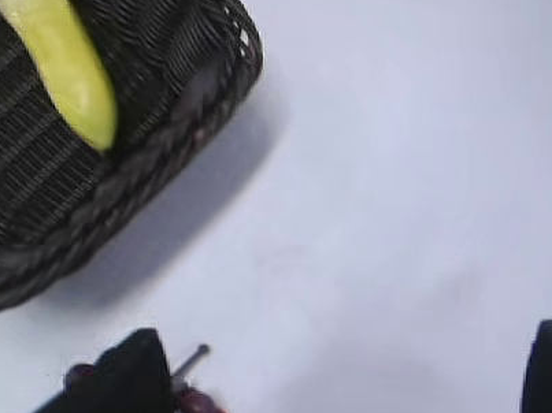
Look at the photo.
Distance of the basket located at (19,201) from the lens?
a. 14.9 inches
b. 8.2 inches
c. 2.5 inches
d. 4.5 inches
a
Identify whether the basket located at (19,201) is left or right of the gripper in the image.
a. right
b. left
b
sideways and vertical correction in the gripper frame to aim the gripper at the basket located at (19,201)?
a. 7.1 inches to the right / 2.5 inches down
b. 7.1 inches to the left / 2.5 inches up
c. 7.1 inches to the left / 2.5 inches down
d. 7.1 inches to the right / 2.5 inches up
c
